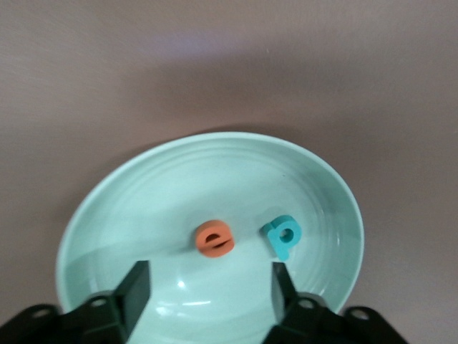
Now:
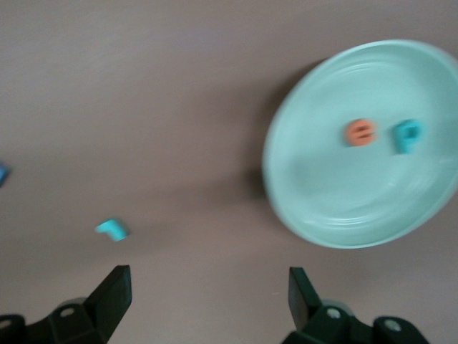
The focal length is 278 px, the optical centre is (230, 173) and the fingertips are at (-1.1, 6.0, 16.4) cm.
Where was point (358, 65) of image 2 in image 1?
[203, 153]
